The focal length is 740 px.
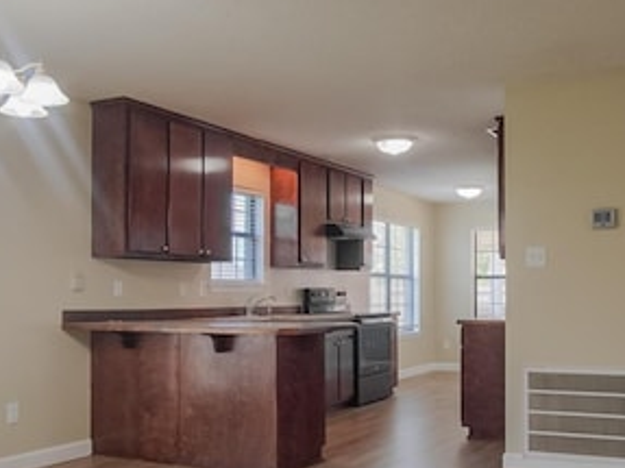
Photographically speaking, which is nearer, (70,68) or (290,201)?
(70,68)

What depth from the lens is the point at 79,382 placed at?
5.09 metres

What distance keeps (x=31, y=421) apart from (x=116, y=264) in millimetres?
1253

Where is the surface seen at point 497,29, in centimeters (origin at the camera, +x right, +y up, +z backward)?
(92, 100, -369)

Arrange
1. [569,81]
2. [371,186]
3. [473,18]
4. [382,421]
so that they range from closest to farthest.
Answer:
[473,18] → [569,81] → [382,421] → [371,186]

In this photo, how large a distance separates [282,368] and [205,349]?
520mm

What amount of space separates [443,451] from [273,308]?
2.51 m

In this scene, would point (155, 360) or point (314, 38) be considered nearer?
point (314, 38)

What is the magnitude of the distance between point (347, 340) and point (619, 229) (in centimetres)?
327

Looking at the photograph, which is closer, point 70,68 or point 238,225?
point 70,68

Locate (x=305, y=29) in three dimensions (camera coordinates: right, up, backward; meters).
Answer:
(-0.02, 1.00, -3.76)

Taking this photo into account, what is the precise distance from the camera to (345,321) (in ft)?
22.1

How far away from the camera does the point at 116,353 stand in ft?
16.6

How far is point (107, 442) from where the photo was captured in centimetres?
503

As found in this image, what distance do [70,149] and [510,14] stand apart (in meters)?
3.06

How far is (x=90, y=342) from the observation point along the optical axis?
204 inches

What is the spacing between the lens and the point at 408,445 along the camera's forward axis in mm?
5207

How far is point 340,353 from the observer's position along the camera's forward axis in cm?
679

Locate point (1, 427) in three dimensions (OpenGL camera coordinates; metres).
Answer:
(-1.86, -1.18, -4.54)

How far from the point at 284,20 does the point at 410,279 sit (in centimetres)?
687

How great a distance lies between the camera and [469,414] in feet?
17.8

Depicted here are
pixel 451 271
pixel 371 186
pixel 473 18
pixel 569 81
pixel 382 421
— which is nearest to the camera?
pixel 473 18

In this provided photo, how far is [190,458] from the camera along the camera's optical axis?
4.63m
